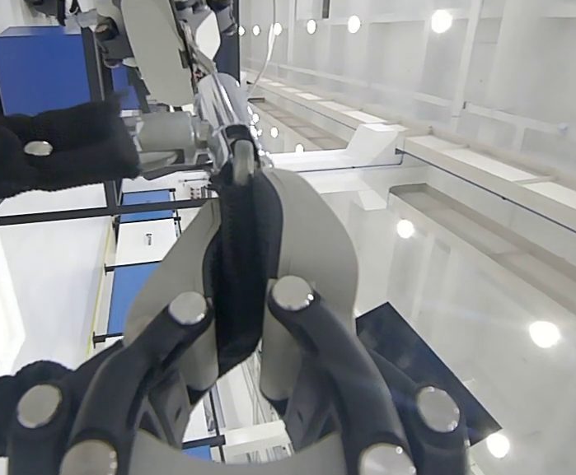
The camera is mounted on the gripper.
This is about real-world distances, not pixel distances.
What's the distance between the spot at pixel (482,171) and the spot at pixel (481,81)? Answer in a sentence.
=> Going straight from the spot at pixel (482,171) to the spot at pixel (481,81) covers 1.11 m.
What's the distance between the spot at pixel (37,249) and the spot at pixel (31,268)? Answer in a sentence.
=> Going straight from the spot at pixel (37,249) to the spot at pixel (31,268) covers 0.16 m.
What's the distance between the spot at pixel (395,12) and the spot at pixel (301,30)? Answer in a sentence.
=> Going straight from the spot at pixel (395,12) to the spot at pixel (301,30) covers 1.70 m.
In this image, which is closer: the spot at pixel (444,119) or the spot at pixel (31,268)? Answer in a sentence.
=> In the comparison between the spot at pixel (444,119) and the spot at pixel (31,268), the closer to the camera is the spot at pixel (31,268).
depth check: the spot at pixel (37,249) vs the spot at pixel (482,171), which is farther
Answer in a sentence.
=> Comparing the spot at pixel (482,171) and the spot at pixel (37,249), the more distant object is the spot at pixel (482,171).
How far off is the spot at pixel (301,30) from whoever took this picture? Answer in a sentence.
=> The estimated depth of the spot at pixel (301,30) from the camera is 6.05 m.
what depth is the spot at pixel (395,12) at
Tell me briefly.
=> The depth of the spot at pixel (395,12) is 4.88 m.
I'd like the distance from the camera to the spot at pixel (481,81). Answer in a sentence.
=> In camera coordinates, the spot at pixel (481,81) has a depth of 4.37 m.
